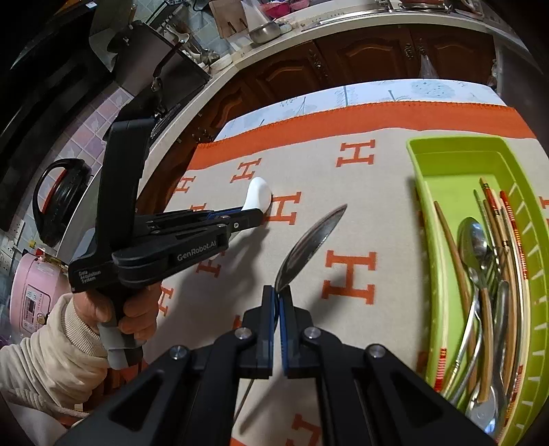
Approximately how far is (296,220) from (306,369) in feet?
0.57

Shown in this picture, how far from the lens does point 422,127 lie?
19.4 centimetres

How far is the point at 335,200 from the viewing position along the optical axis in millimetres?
213

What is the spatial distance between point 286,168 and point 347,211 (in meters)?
0.12

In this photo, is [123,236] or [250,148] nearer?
[123,236]

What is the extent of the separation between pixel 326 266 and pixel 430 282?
94 mm

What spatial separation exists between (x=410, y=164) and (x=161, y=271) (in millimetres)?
247

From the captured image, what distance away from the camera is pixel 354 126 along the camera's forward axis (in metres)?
0.25

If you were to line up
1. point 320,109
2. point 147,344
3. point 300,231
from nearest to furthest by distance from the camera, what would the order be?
1. point 300,231
2. point 147,344
3. point 320,109

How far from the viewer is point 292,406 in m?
0.13

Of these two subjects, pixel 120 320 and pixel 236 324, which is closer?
pixel 120 320

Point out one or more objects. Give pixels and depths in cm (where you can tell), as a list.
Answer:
- green tray [456,151]
- metal spoon [311,240]: 11.5 cm

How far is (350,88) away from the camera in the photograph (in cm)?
32.1

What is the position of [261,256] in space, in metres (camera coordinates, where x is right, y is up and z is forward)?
(-0.015, -0.022, 0.226)

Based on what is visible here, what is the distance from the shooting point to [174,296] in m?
0.27

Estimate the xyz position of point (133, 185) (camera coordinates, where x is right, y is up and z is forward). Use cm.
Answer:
(-8.6, 3.1, 10.4)

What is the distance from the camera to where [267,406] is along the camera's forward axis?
14.1 cm

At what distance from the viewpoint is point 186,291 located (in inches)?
10.27
